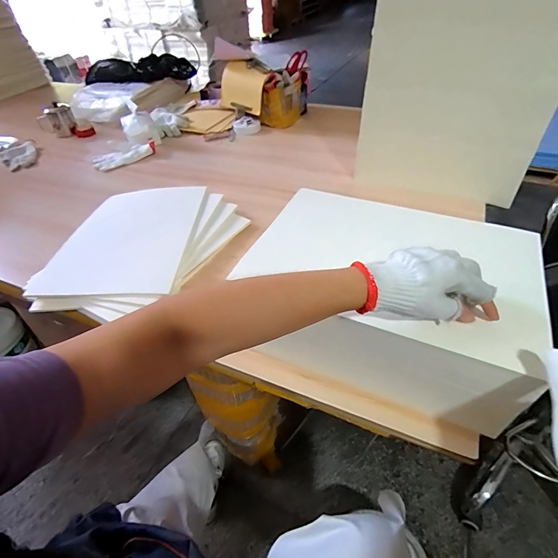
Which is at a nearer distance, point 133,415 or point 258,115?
point 258,115

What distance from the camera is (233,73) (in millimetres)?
1287

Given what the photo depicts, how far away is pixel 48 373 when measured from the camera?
245 mm

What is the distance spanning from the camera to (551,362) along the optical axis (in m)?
0.328

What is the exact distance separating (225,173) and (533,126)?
2.606ft

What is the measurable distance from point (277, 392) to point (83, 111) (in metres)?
1.471

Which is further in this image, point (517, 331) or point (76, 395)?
point (517, 331)

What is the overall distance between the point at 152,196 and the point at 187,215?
0.135 meters

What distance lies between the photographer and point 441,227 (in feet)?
1.818

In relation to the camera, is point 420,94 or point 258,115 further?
point 258,115

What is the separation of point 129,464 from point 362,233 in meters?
1.333

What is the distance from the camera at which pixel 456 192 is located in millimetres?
912

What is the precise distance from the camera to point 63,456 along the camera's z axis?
134.9 cm

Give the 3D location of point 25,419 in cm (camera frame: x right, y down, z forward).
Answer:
(-17.1, 9.5, 23.2)

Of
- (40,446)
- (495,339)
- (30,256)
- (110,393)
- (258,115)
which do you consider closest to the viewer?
(40,446)

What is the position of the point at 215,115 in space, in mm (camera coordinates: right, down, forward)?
(-256, -658, 1383)

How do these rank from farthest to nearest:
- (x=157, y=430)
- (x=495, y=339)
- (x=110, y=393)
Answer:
1. (x=157, y=430)
2. (x=495, y=339)
3. (x=110, y=393)

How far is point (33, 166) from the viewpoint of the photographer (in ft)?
3.802

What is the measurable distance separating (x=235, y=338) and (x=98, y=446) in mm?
1371

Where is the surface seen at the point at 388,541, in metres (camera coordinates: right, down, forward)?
(0.147, 0.352, 0.462)

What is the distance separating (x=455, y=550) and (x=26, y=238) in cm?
165.1

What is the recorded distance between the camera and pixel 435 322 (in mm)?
402

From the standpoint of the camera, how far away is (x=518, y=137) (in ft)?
2.607
